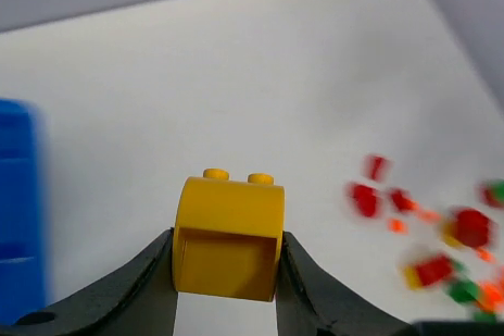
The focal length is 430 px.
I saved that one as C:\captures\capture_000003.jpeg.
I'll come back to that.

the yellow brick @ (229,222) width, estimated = 32 millimetres
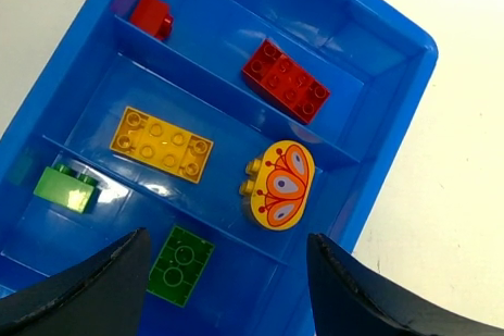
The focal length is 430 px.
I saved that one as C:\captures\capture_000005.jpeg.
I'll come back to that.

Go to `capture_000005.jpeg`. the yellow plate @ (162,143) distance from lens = 289 millimetres
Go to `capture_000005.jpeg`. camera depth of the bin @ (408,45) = 279 millimetres
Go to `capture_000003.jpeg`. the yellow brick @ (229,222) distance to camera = 124 millimetres
